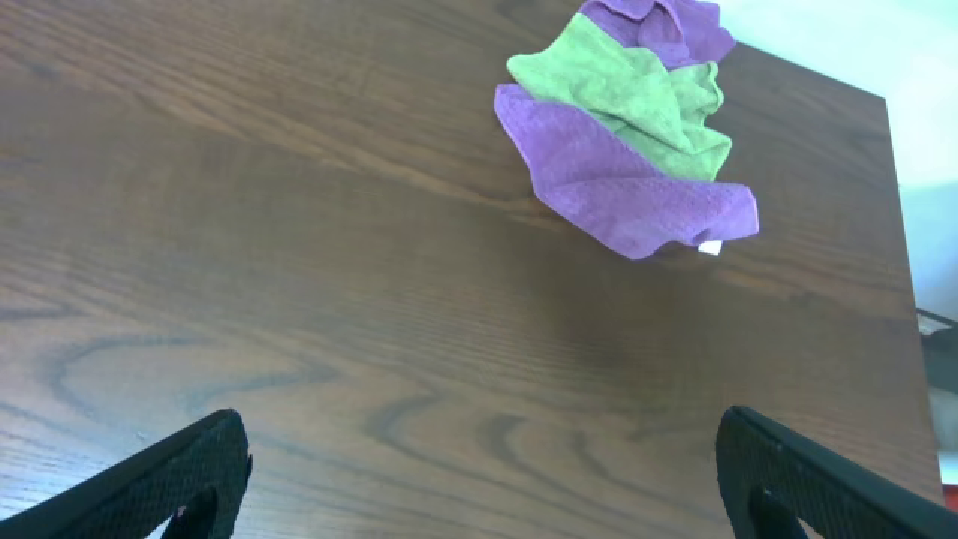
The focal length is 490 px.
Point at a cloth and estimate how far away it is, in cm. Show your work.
Position in the image: (639, 208)
Opposite edges: (591, 235), (631, 150)
Size in pixels = √((631 − 591)² + (235 − 150)²) = 94 px
Physical size ≈ 8.6 cm
Distance from the camera = focal length × physical size ÷ size in pixels = 490 × 8.6 ÷ 94 = 44.8 cm
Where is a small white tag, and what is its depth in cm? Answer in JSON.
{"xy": [710, 247], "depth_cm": 51.1}
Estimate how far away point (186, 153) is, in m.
0.417
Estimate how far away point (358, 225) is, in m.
0.435
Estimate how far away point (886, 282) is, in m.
0.560
